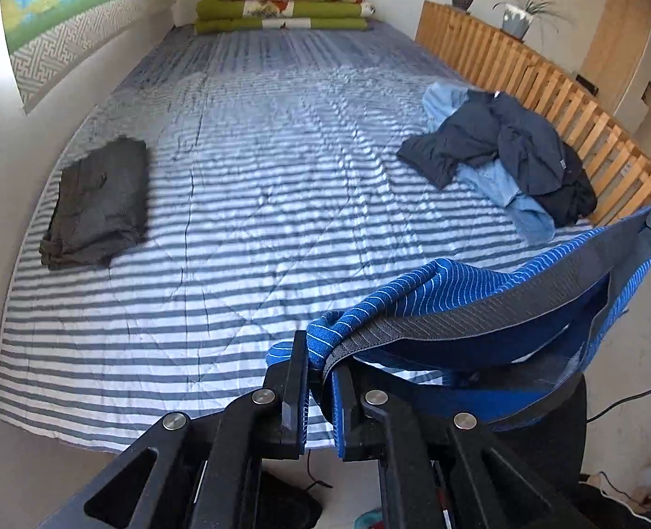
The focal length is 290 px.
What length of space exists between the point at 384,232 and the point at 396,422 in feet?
1.268

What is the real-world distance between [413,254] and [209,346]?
312 mm

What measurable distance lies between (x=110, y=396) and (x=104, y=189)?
13.49 inches

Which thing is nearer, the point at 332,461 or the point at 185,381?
the point at 185,381

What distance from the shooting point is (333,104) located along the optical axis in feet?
2.042

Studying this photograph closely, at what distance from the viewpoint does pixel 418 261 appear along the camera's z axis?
0.414 meters

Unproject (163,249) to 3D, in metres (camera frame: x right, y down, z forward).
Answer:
(-0.241, -0.021, 0.383)

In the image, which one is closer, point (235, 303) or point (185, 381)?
point (185, 381)

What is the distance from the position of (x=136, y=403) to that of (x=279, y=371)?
31.2cm

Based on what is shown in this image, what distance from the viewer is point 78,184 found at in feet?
1.255

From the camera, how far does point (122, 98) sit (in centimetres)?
62.0

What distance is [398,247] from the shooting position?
1.392 feet

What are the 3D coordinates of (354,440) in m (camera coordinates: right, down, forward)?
(0.008, 0.045, 0.065)

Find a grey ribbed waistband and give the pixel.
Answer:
[479, 313]

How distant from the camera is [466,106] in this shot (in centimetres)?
48.8

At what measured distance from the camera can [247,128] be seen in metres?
0.551

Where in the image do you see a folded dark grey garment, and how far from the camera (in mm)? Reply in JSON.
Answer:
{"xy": [98, 201], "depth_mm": 366}

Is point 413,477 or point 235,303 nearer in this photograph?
point 413,477

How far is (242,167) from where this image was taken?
1.587ft

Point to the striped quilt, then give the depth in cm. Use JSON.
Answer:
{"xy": [268, 205], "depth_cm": 44.4}
